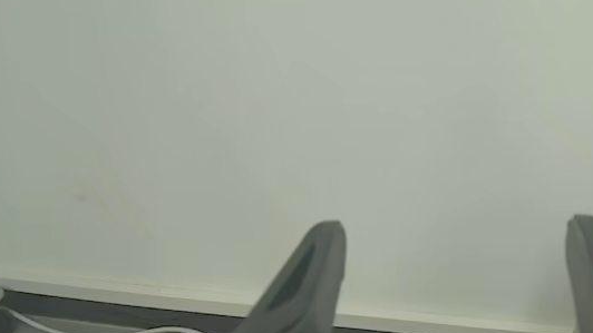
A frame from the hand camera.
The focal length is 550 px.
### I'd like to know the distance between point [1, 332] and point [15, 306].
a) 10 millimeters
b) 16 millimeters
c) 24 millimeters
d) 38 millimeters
d)

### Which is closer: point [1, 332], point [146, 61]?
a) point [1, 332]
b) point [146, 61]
b)

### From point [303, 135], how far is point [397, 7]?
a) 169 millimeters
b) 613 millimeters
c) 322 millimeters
a)

